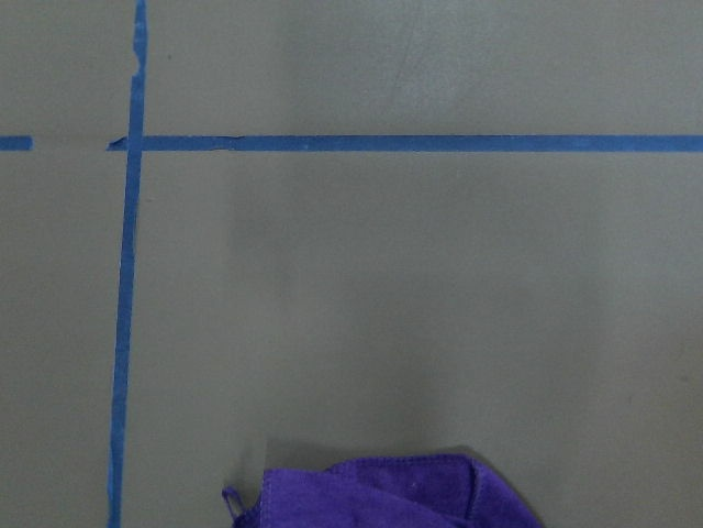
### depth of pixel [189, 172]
0.328 m

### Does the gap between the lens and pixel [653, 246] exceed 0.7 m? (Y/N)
N

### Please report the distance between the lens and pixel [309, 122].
0.323 m

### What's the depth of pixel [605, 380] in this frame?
0.300 m

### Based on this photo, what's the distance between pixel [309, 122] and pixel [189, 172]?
0.084 m

